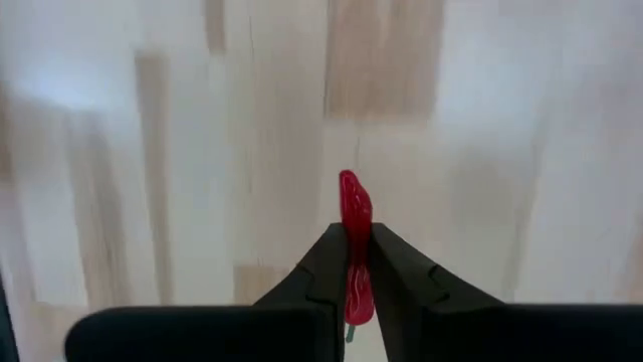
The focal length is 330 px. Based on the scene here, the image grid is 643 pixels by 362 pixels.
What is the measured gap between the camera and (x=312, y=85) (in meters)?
0.135

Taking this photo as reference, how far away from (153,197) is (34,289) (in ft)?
0.328

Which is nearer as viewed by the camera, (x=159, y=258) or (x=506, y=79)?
(x=506, y=79)

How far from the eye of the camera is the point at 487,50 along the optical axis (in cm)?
12.2

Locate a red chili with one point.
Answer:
[354,241]

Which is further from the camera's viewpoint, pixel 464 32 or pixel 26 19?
pixel 26 19

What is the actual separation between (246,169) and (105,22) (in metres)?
0.088

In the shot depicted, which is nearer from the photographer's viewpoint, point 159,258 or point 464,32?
point 464,32

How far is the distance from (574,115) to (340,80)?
0.091 metres

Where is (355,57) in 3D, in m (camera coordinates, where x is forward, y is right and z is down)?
(0.130, 0.012, -0.050)

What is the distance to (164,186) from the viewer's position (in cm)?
15.5

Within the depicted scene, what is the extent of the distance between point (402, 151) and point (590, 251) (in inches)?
3.50

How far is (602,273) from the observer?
5.34 inches

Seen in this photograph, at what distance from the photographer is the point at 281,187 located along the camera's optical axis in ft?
0.483

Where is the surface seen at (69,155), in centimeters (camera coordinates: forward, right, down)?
(15.8, -12.6, -1.4)

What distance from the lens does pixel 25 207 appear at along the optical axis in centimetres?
17.0

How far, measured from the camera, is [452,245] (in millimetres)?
142

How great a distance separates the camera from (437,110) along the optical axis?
13.0cm
